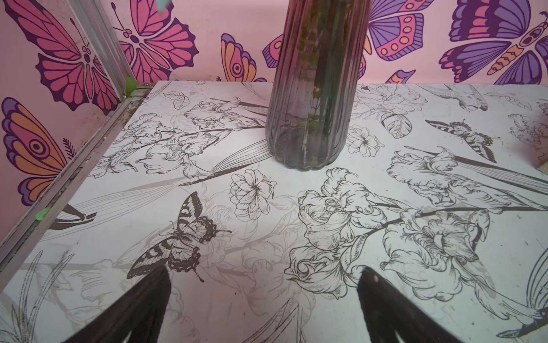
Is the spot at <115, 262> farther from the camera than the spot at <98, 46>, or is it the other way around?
spot at <98, 46>
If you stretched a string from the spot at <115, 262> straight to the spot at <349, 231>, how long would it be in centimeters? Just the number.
21.9
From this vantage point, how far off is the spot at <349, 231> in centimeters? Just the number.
19.2
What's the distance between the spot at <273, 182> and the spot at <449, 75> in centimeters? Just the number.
48.0
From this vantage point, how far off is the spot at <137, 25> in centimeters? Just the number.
35.3
